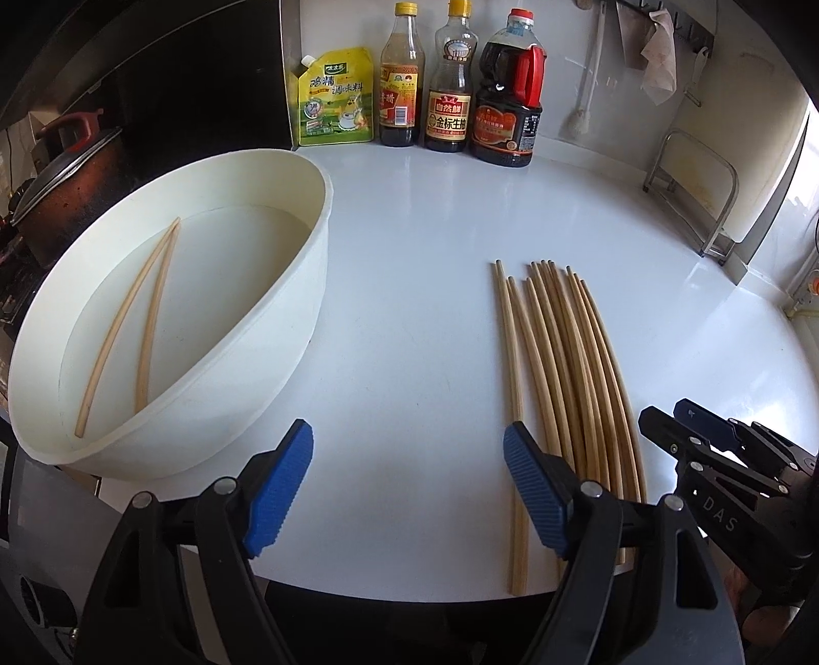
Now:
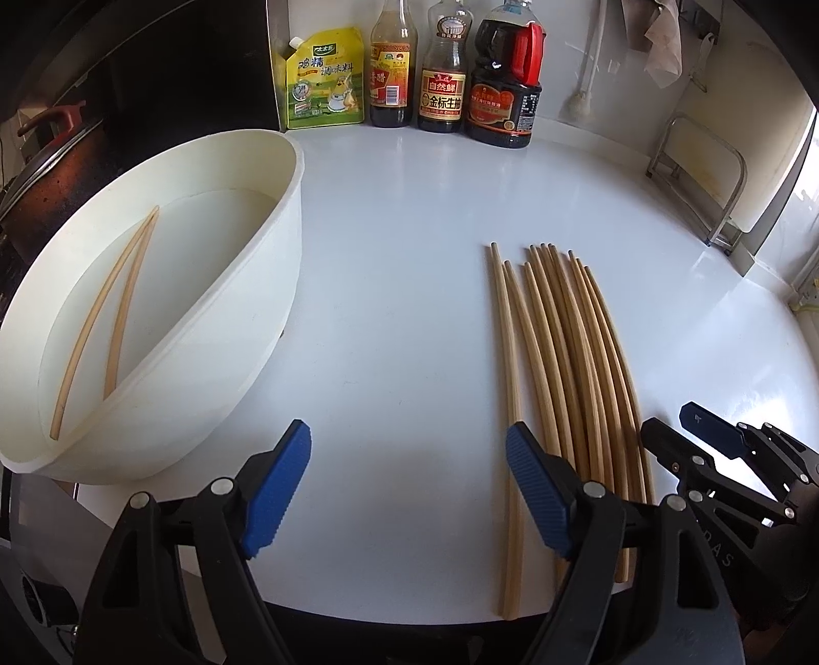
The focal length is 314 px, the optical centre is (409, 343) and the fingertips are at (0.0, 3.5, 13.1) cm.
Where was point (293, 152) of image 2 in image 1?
[319, 176]
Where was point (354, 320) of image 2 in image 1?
[372, 332]
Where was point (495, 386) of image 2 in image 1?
[501, 392]
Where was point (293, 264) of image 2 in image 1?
[321, 280]
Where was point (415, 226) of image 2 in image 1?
[425, 245]
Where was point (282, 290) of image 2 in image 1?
[312, 304]
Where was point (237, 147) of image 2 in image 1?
[259, 166]
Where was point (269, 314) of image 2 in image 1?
[302, 325]
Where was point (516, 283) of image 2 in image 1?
[519, 297]
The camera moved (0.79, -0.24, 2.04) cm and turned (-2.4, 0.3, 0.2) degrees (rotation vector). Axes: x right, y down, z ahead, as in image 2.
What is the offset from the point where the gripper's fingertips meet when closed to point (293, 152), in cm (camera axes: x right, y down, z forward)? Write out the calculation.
Same point in image 1: (319, 176)
Lens distortion: too large to triangulate
Depth ≈ 15.0 cm
Right of the camera ≈ -6.8 cm
Down from the camera ≈ -11.2 cm
From the fingertips = (right, down, depth) − fingertips = (-6.8, -11.2, 15.0) − (0.0, 3.5, 13.1) = (-6.8, -14.7, 1.9) cm
Would the fingertips close on that exact spot? no
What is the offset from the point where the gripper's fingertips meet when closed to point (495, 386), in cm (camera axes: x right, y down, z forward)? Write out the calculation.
Same point in image 1: (501, 392)
Lens distortion: too large to triangulate
Depth ≈ 16.3 cm
Right of the camera ≈ 4.7 cm
Down from the camera ≈ 2.3 cm
From the fingertips = (right, down, depth) − fingertips = (4.7, 2.3, 16.3) − (0.0, 3.5, 13.1) = (4.7, -1.2, 3.2) cm
Would the fingertips close on that exact spot? no
